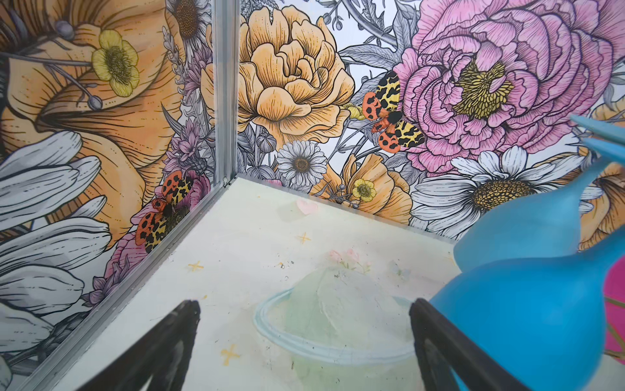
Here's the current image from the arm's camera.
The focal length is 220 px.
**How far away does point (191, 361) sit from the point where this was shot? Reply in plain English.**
Along the camera's viewing axis, point (191, 361) is 25.8 cm out.

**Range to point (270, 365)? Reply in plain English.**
In this image, the depth of point (270, 365) is roughly 26.9 cm.

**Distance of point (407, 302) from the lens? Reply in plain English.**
The depth of point (407, 302) is 37.5 cm.

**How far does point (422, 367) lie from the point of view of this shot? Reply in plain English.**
Point (422, 367) appears at a camera distance of 8.8 cm.

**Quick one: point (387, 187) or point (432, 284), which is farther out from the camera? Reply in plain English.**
Out of point (432, 284) and point (387, 187), the one further from the camera is point (387, 187).

